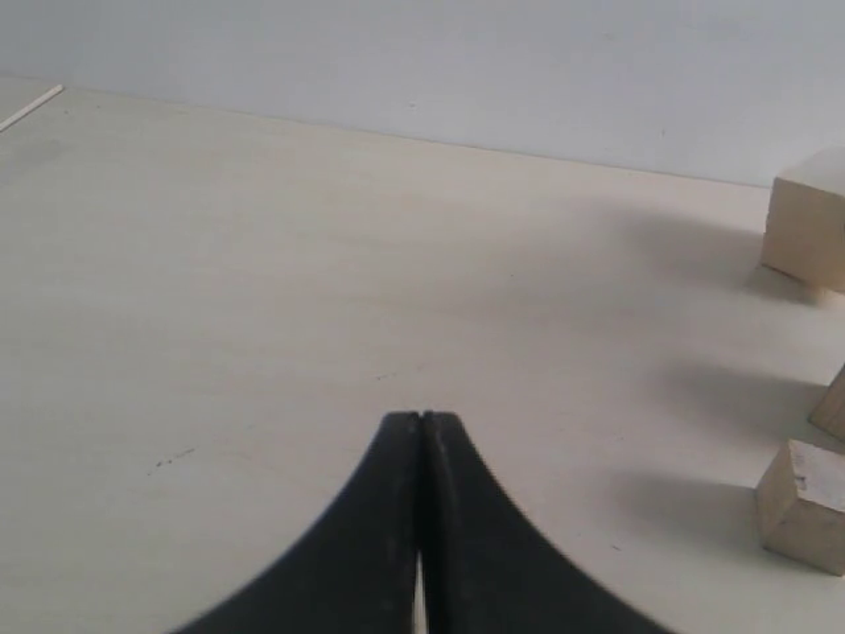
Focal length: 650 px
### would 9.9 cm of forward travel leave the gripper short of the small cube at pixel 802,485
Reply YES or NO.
YES

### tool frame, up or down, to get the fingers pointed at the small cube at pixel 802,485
down

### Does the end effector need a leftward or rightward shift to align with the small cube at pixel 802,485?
right

